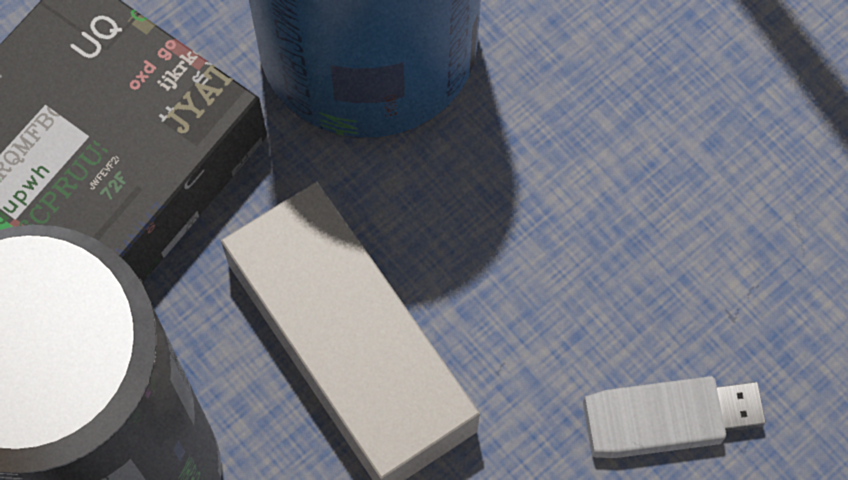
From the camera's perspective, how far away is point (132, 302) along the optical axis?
35.0 centimetres

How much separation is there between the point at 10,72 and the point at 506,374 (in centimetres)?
16.4

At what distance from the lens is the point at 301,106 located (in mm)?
495

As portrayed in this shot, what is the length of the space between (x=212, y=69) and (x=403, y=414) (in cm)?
11.3

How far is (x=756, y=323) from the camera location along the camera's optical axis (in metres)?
0.488

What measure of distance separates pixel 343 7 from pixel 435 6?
2.6 cm

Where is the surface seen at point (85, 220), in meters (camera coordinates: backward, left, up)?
(-0.467, 0.093, 0.005)

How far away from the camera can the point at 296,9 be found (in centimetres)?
43.5

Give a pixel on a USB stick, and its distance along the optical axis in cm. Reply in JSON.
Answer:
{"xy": [669, 416], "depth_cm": 47.1}

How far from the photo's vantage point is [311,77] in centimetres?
47.1

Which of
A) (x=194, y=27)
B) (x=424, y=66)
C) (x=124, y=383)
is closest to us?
(x=124, y=383)

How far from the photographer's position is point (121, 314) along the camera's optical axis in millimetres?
348

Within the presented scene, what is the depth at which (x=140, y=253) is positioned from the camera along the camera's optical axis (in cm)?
47.5

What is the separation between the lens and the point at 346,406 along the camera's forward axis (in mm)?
457

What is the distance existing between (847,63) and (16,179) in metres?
0.248

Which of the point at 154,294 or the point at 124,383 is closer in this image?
the point at 124,383

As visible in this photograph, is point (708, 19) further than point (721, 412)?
Yes

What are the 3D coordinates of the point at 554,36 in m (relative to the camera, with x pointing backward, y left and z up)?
(-0.519, -0.040, 0.062)
